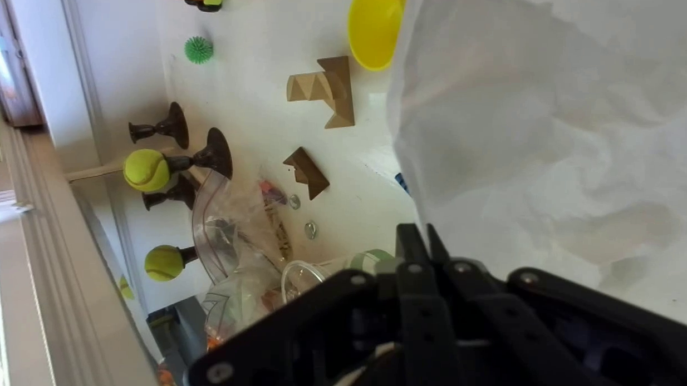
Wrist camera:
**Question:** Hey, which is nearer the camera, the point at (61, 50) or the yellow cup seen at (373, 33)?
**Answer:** The yellow cup seen at (373, 33)

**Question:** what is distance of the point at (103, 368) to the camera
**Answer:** 41.4 cm

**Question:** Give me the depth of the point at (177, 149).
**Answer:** 88.1 cm

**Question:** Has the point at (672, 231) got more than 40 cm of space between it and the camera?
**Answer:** No

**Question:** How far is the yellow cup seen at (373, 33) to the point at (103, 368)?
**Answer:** 41.3 cm

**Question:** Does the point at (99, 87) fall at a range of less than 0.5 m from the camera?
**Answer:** No

